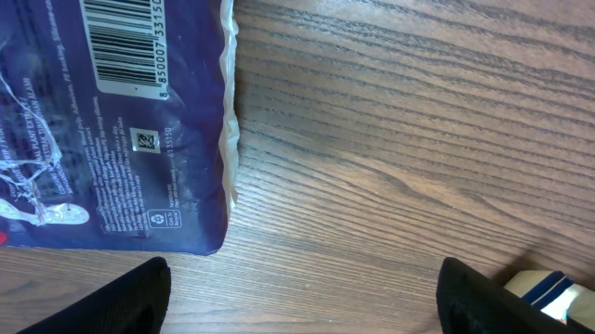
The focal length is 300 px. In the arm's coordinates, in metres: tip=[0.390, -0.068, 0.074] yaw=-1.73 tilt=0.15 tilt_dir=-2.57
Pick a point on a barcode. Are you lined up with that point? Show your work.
Barcode: pixel (125, 22)
Spot straight below the gripper: (282, 148)
Error right in the picture ≈ -0.041 m
Error up in the picture ≈ 0.070 m
Picture right, in the arm's axes = (cos(yaw), sin(yaw)) = (cos(-1.73), sin(-1.73)) = (-0.159, -0.987)
Picture up, in the arm's axes = (-sin(yaw), cos(yaw)) = (0.987, -0.159)
Move = error right × picture right + error up × picture up = -0.041 × (-0.159, -0.987) + 0.070 × (0.987, -0.159) = (0.076, 0.029) m
Target = tip + move = (0.390, -0.068) + (0.076, 0.029) = (0.466, -0.039) m
Length of the move = √(0.076² + 0.029²) = 0.081 m
Lined up (within 0.02 m)? 0.081 ≥ 0.02, so no
